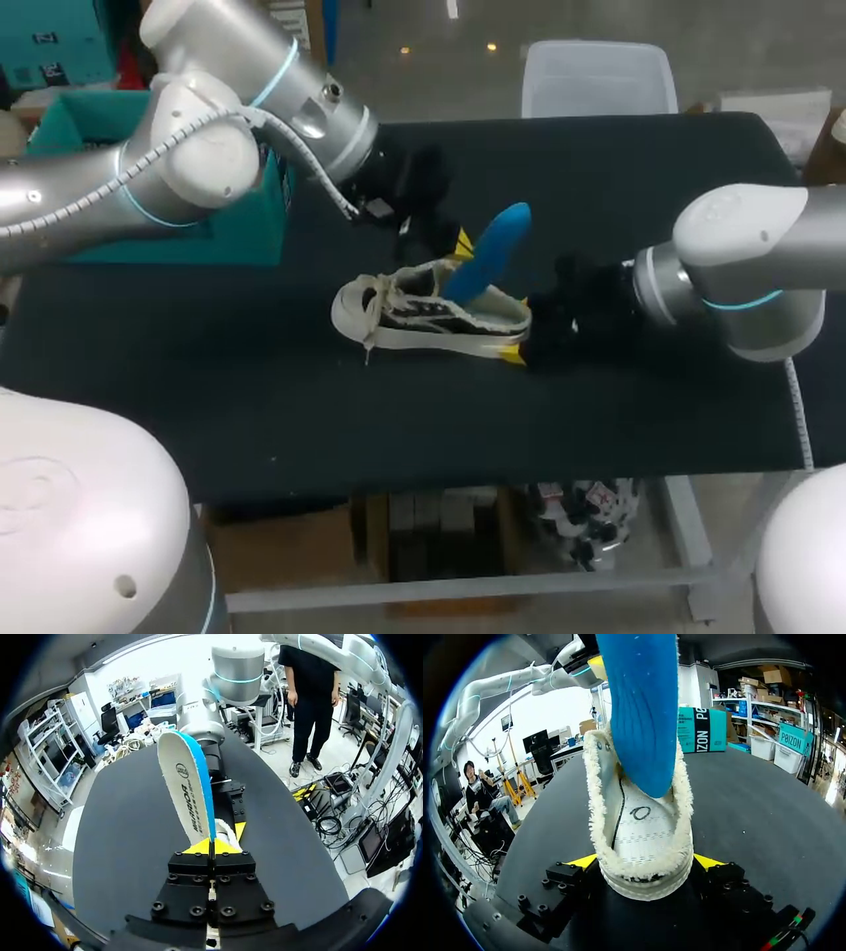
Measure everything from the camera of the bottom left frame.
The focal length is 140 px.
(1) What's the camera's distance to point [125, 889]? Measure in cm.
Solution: 19.9cm
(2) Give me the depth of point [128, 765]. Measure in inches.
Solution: 19.6in
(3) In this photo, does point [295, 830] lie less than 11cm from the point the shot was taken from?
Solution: no
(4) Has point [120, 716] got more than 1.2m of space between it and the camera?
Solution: yes
